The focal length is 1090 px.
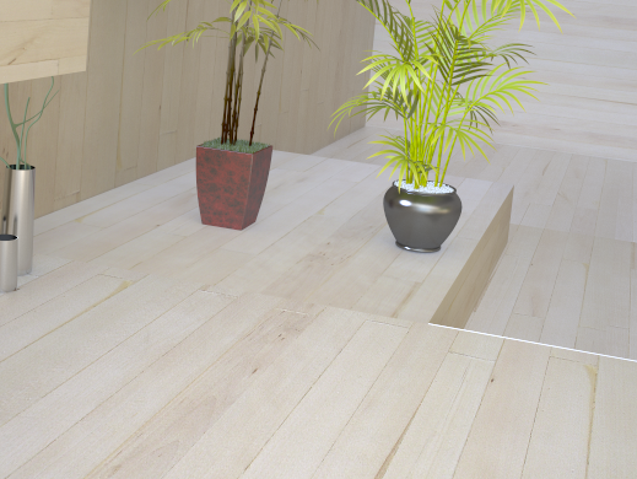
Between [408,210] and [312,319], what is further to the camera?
[408,210]

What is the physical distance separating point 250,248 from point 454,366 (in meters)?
1.01

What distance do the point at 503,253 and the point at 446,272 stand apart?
4.54 feet

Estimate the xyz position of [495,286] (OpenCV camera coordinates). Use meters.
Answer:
(0.68, 0.18, 4.20)

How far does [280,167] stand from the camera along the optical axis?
471cm

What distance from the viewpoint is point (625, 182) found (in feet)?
21.6

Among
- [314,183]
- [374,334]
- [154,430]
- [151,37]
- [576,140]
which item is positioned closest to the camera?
[154,430]

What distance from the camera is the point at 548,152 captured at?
24.3ft

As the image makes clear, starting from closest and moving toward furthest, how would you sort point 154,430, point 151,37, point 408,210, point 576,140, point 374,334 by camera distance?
point 154,430, point 374,334, point 408,210, point 151,37, point 576,140

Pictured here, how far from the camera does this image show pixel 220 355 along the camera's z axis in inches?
99.9

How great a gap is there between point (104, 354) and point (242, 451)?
0.54 metres

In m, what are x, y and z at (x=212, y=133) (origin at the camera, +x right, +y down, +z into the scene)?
(-0.48, -0.48, 4.93)

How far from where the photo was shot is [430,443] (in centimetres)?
219

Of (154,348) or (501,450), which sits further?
(154,348)

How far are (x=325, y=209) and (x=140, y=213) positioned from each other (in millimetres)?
701

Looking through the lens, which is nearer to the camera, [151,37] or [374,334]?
[374,334]

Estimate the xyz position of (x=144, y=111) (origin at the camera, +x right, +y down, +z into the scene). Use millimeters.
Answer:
(-675, -495, 4183)

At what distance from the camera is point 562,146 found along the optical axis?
24.5 ft

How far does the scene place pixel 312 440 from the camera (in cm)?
216

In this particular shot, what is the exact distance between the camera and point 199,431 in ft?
7.06

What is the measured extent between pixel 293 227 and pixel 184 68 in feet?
3.69

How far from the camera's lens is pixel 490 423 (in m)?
2.31

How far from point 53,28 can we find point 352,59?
4.92 m
